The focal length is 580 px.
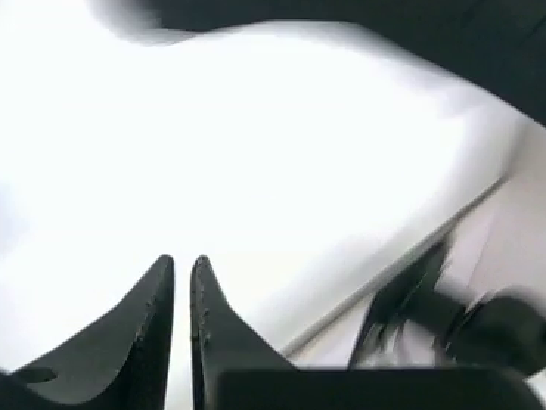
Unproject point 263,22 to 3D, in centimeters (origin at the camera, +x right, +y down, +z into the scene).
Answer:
(-0.4, -7.7, 24.6)

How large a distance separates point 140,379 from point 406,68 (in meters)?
0.341

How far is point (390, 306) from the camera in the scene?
1.995ft

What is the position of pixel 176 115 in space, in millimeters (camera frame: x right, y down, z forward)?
(-39, -36, 231)

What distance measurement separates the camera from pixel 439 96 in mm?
460

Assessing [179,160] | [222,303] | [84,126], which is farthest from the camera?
[179,160]

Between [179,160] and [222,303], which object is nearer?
[222,303]

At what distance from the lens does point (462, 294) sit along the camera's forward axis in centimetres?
62.4

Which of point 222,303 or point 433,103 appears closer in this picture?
point 222,303

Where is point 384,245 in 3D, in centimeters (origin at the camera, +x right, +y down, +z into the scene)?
(9.8, 3.6, 53.3)

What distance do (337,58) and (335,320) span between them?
268 millimetres

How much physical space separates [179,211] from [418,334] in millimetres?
452

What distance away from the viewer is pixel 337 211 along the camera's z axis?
0.410 metres

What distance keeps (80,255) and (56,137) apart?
56mm

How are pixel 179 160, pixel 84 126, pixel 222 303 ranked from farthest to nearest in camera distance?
pixel 179 160 → pixel 84 126 → pixel 222 303

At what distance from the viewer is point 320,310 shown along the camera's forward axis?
1.576 ft

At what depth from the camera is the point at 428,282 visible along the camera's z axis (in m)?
0.634

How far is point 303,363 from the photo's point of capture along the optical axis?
0.485m

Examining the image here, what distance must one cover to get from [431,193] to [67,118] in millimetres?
444

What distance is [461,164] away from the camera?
23.68 inches

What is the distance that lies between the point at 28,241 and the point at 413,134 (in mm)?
329

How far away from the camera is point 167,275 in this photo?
131 mm

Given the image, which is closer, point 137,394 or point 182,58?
point 137,394
